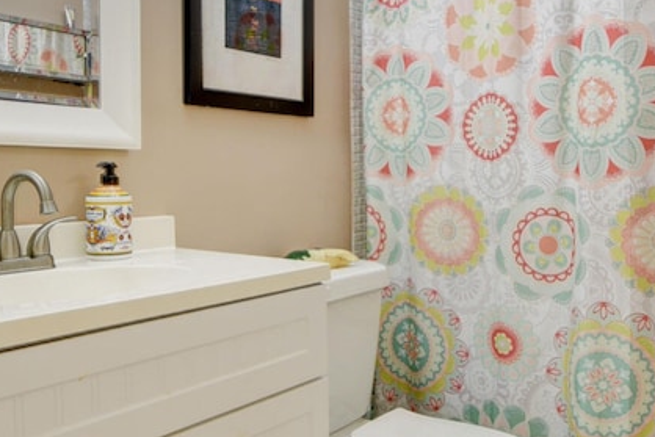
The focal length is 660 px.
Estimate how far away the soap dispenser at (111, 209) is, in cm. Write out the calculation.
Opposite edges: (108, 161), (108, 256)
True span ≈ 18.8 cm
Apparent span = 256 − 161 = 95 px
Distance = focal length × true span ÷ apparent span = 660 × 18.8 ÷ 95 = 130.6 cm
